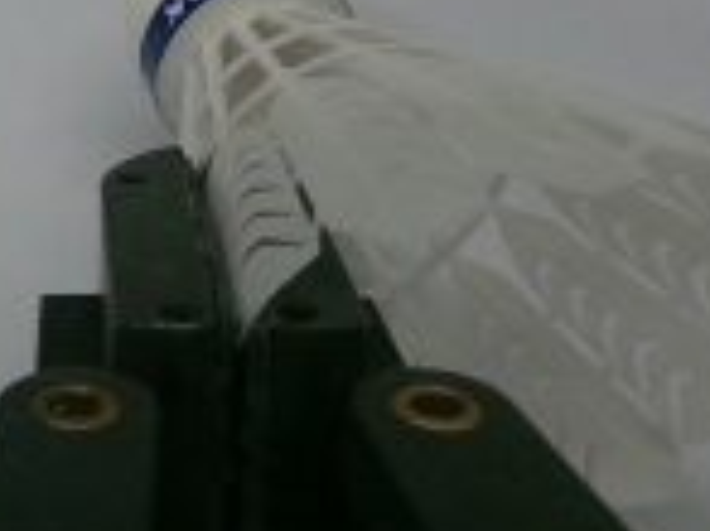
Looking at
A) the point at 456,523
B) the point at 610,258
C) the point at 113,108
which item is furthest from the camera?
the point at 113,108

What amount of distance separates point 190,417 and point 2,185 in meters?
0.076

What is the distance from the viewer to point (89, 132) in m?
0.147

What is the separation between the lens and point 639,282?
10.6 centimetres

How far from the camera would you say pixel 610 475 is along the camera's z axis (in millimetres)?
109

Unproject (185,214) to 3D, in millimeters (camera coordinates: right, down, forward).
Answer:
(-15, -4, 92)

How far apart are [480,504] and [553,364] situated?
0.044m

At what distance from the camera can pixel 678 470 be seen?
0.362 ft

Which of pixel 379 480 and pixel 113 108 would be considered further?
pixel 113 108

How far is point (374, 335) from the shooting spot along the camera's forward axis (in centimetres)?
8.0

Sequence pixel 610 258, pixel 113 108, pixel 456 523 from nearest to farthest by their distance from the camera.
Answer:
pixel 456 523 < pixel 610 258 < pixel 113 108

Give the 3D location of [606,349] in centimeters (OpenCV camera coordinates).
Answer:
(2.3, 0.8, 10.7)

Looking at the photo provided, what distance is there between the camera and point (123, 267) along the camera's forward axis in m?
0.083

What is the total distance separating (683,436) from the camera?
0.359 ft

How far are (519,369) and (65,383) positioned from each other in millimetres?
50

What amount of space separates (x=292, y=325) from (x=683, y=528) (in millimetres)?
52

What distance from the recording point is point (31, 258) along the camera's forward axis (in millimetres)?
136

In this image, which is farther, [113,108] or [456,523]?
[113,108]

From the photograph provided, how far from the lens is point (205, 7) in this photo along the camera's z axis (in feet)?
0.358

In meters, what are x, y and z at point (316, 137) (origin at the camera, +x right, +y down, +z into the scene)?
(-0.004, -0.011, 0.095)

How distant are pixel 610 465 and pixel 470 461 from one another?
44mm

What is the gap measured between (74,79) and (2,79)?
11 millimetres
